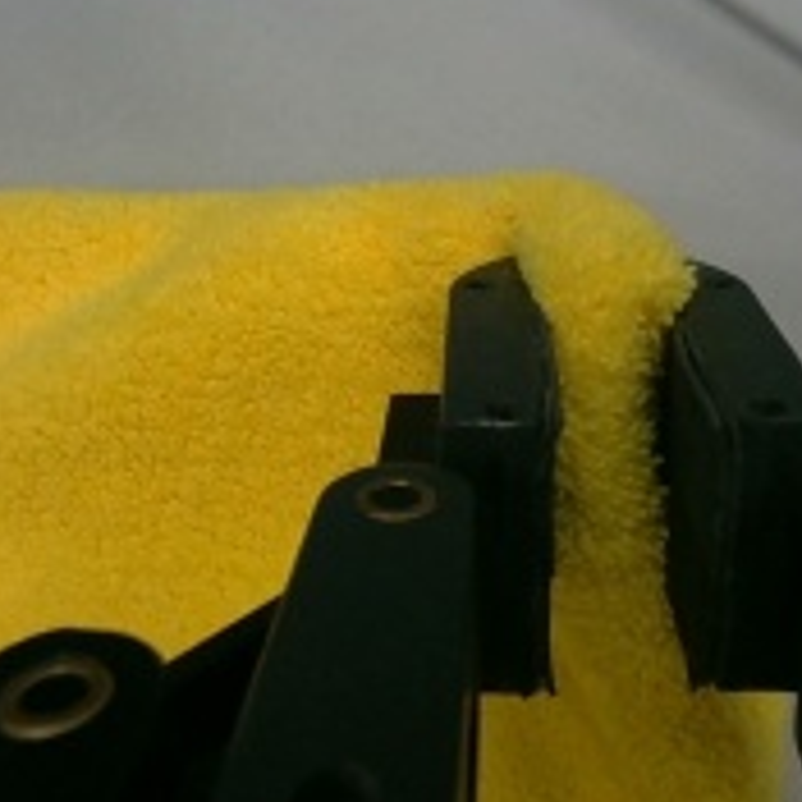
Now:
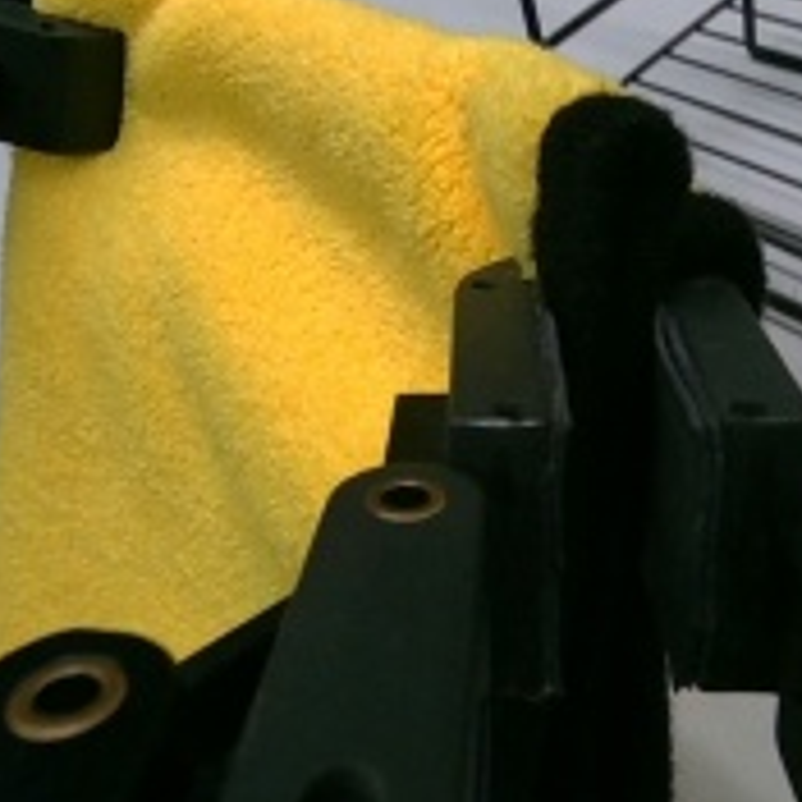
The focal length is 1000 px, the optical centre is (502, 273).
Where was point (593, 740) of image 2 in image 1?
moved
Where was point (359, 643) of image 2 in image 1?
on the gripper
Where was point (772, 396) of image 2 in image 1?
on the gripper
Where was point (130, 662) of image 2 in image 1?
on the gripper
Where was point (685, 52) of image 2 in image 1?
out of view
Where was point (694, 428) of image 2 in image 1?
on the gripper
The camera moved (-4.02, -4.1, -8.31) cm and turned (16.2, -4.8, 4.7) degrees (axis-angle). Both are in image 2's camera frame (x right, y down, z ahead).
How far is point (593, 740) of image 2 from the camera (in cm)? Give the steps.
Match in image 1: it moved, so can't triangulate
Depth: about 9.2 cm
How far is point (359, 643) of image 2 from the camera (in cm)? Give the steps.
Match in image 1: it moves with the camera, so can't triangulate
Depth: about 5.4 cm
